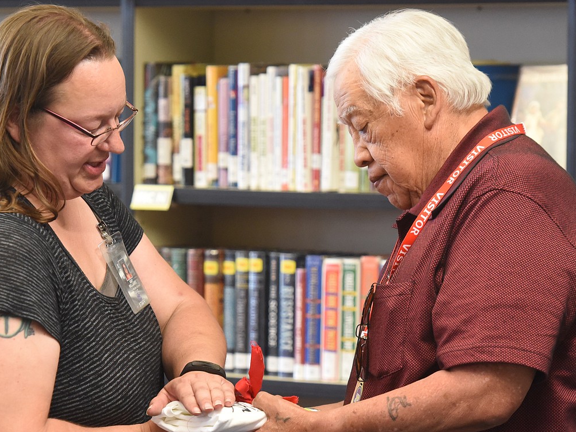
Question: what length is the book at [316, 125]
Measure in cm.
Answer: 23 cm

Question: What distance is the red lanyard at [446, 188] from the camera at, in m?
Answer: 1.42 m

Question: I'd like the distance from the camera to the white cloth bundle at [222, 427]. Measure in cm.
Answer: 140 cm

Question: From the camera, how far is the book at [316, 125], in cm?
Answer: 208 cm

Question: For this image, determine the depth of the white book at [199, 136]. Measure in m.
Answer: 2.15 m

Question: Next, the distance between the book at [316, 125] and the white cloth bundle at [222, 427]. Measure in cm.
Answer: 83 cm

